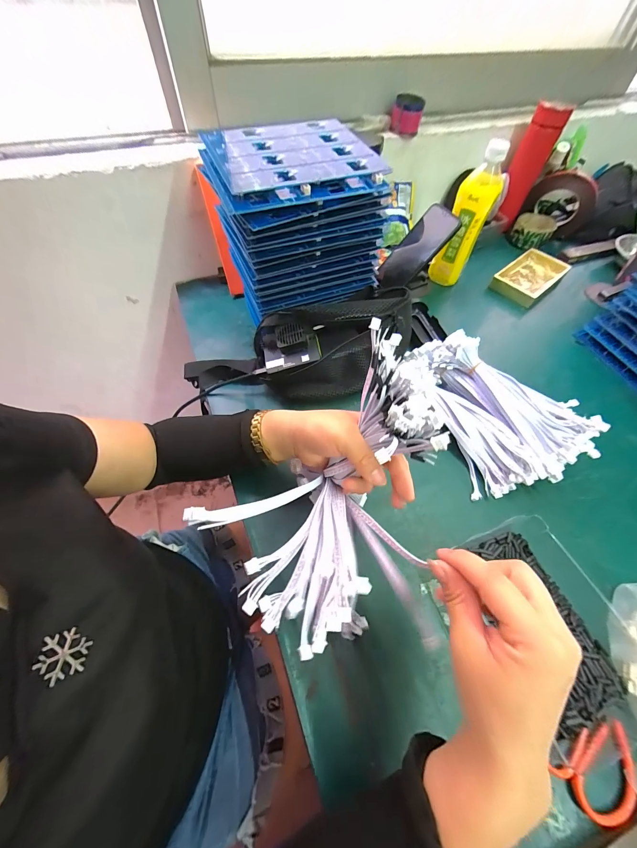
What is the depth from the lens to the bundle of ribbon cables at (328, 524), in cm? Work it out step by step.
Edges: (433, 343), (433, 648)
Physical size across the line of sight ~ 26.4 cm
Apparent size = 648 - 343 = 305 px
Focal length ~ 310 px
Depth = focal length * physical size / apparent size = 310 * 26.4 / 305 = 26.8 cm
